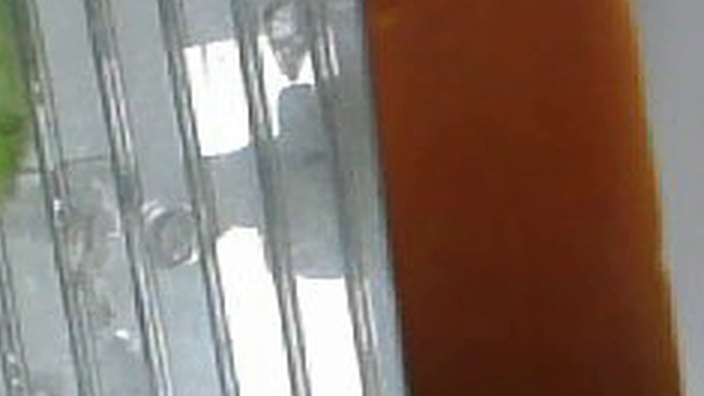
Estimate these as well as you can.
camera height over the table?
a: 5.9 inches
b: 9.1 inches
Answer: b
